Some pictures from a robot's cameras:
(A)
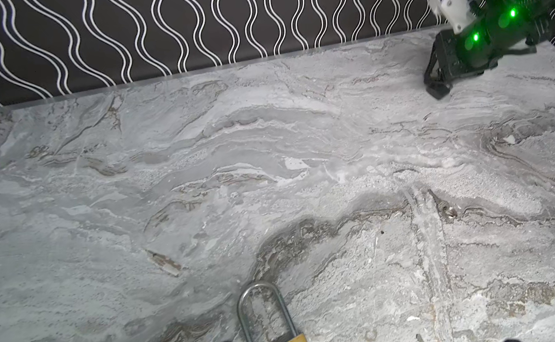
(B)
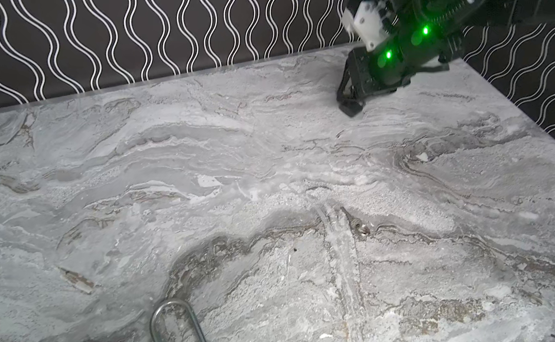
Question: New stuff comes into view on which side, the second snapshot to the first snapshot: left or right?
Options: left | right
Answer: left

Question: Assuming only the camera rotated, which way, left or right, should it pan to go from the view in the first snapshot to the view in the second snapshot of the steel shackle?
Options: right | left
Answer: right

